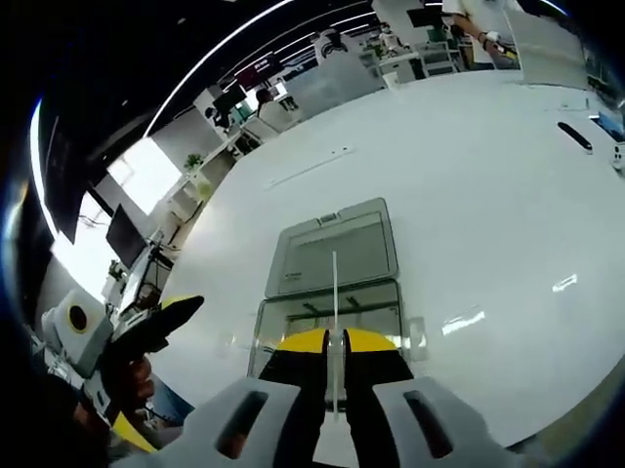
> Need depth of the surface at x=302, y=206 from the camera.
0.415 metres
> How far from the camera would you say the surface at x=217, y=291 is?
0.380 metres
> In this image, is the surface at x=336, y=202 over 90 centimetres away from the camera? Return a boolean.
false
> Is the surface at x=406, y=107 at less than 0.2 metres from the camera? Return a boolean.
false
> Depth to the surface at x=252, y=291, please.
0.327 metres
